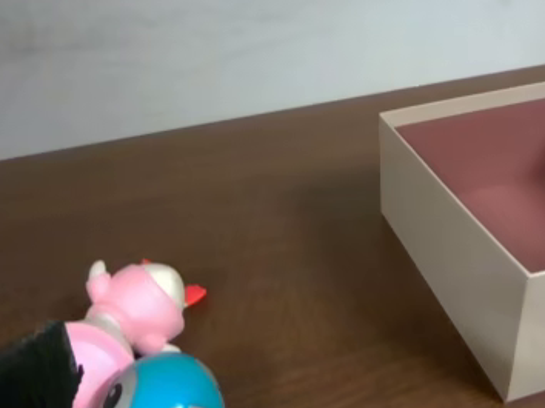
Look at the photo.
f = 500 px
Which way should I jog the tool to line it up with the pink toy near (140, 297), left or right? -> The answer is left.
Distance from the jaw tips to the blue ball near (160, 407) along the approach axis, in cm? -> Approx. 8.0 centimetres.
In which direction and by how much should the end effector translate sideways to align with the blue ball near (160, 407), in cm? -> Something like 6.9 centimetres to the left.
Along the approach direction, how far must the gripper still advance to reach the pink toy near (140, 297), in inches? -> 6.6 inches forward.
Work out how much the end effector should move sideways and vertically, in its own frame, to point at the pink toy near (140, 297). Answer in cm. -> Move 10.8 centimetres to the left and 13.3 centimetres down.
